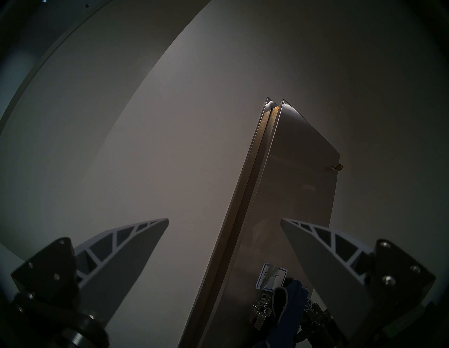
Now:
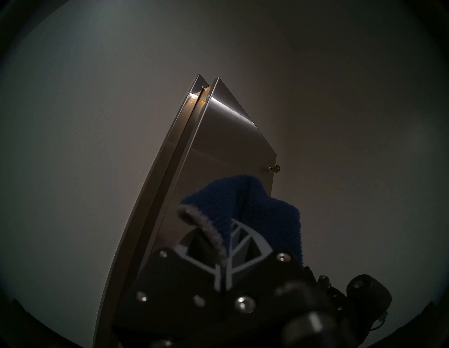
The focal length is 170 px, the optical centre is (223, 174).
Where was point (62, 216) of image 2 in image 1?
[192, 200]
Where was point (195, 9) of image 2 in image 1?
[257, 40]
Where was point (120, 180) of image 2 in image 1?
[223, 178]
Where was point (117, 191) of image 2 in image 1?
[222, 185]
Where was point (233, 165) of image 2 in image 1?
[300, 165]
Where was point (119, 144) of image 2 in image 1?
[222, 155]
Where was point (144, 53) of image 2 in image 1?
[229, 89]
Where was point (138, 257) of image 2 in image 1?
[237, 226]
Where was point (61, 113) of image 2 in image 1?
[187, 139]
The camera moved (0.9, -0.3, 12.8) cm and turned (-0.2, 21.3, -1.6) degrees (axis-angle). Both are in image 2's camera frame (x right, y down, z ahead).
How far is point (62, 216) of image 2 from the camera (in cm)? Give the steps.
In image 1: (192, 200)
Lens distortion: too large to triangulate
Depth by eye ≈ 17.3 cm
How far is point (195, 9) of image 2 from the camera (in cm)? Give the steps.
In image 1: (257, 40)
Lens distortion: too large to triangulate
Depth by eye ≈ 36.3 cm
